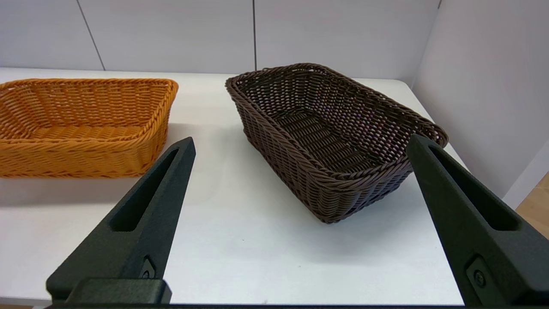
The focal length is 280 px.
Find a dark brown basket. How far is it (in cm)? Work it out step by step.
Location: (334, 137)
Edge pixels: (272, 169), (366, 86)
Apparent size = √((366 − 272)² + (169 − 86)²) = 125 px
Actual size ≈ 19.1 cm
Depth = focal length × actual size / apparent size = 280 × 19.1 / 125 = 42.8 cm
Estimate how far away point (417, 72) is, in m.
0.632
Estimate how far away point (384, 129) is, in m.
0.400
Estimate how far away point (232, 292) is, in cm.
26.6
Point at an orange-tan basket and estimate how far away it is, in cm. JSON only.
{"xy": [82, 125], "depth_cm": 49.4}
